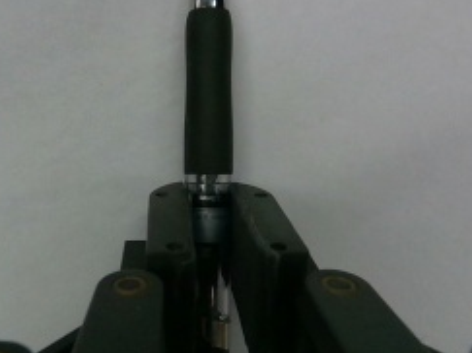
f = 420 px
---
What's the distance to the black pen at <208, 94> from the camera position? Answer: 90mm
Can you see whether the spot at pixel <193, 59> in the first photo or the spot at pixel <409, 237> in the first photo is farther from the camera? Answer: The spot at pixel <409, 237> in the first photo
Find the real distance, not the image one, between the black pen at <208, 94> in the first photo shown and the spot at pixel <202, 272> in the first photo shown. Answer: 38mm
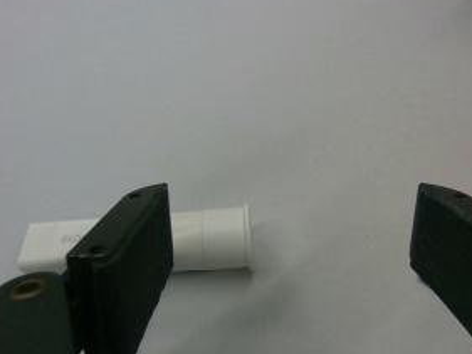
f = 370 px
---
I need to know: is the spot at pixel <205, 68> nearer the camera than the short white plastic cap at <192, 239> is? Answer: Nope
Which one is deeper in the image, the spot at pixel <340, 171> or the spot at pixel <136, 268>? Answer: The spot at pixel <340, 171>
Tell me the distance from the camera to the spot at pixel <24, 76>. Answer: 240mm
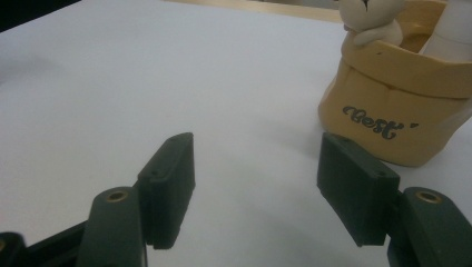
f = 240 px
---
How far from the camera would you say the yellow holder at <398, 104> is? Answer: 126mm
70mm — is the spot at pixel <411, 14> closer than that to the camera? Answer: Nope
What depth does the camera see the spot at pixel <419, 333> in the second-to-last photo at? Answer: 136mm
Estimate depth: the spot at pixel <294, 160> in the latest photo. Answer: 171mm
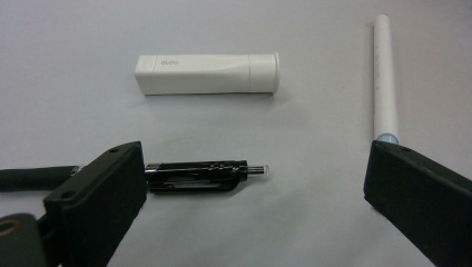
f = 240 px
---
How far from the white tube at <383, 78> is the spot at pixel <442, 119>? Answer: 47mm
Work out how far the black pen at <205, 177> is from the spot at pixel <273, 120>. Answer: 60mm
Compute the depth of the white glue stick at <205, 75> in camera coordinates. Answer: 150mm
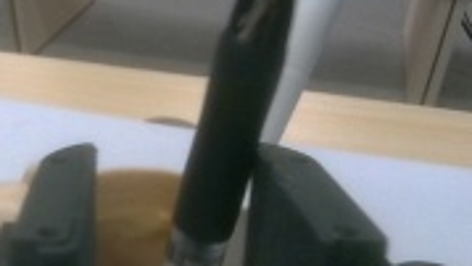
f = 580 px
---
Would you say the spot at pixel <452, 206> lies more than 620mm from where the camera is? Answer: Nope
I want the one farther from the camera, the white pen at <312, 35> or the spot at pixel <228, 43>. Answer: The white pen at <312, 35>
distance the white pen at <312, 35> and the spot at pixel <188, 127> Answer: 219mm
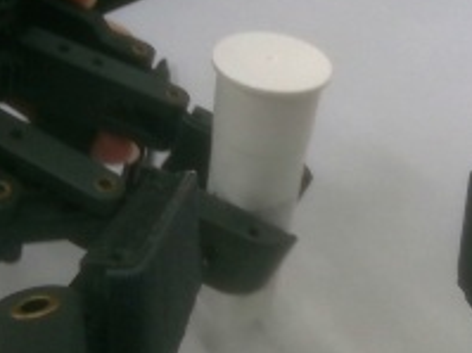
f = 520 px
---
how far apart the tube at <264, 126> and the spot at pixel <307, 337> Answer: 89mm
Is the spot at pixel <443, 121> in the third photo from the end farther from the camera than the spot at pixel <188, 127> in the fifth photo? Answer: Nope
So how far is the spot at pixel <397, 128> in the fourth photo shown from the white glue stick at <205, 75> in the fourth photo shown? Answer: 124mm
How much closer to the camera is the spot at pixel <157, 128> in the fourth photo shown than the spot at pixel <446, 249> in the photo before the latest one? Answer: 120mm
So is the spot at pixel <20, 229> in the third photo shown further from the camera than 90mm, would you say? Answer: Yep
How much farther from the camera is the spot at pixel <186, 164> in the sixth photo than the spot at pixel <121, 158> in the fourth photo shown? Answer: 83mm
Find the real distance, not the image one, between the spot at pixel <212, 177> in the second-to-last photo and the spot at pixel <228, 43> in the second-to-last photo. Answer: 22mm
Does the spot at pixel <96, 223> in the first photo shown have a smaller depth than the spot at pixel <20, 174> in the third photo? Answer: Yep
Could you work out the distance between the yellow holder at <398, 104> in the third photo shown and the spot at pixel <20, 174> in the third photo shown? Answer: 265mm
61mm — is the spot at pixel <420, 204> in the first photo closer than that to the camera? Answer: Nope
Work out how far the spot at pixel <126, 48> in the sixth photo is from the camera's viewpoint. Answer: 161mm
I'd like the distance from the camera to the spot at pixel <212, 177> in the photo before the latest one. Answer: 93mm
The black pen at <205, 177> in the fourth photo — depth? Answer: 122mm
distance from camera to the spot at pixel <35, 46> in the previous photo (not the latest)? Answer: 1761mm
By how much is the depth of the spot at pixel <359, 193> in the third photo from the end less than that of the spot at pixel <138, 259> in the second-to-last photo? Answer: 49mm
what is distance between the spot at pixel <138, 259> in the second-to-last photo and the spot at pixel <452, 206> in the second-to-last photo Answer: 174mm
